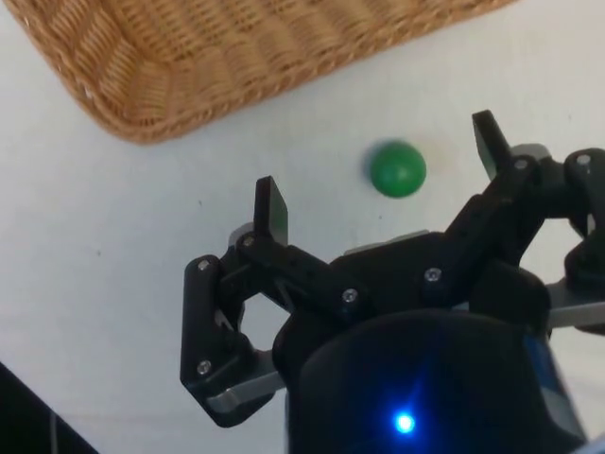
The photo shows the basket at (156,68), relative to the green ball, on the left.
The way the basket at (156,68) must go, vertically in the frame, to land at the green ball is down.
